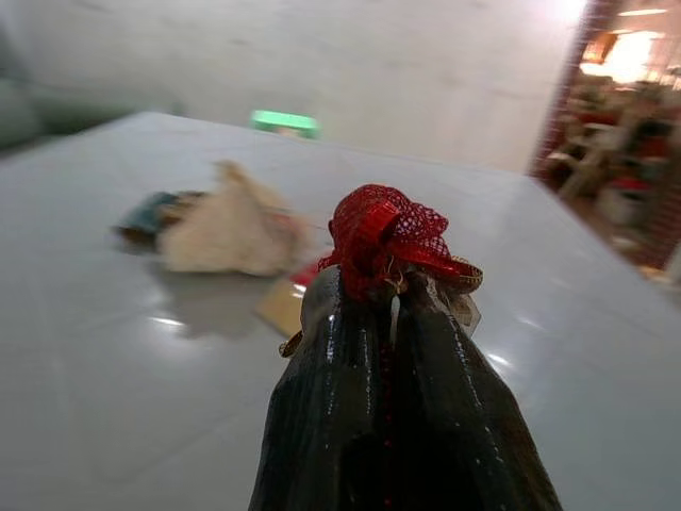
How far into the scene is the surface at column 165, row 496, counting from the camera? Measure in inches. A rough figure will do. 8 inches
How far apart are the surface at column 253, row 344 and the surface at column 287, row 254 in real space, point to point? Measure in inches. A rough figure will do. 4 inches
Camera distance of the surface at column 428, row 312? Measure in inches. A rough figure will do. 3 inches
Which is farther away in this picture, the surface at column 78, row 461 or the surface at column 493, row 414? The surface at column 78, row 461
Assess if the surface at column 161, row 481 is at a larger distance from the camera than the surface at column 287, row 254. No
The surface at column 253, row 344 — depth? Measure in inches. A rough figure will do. 11 inches
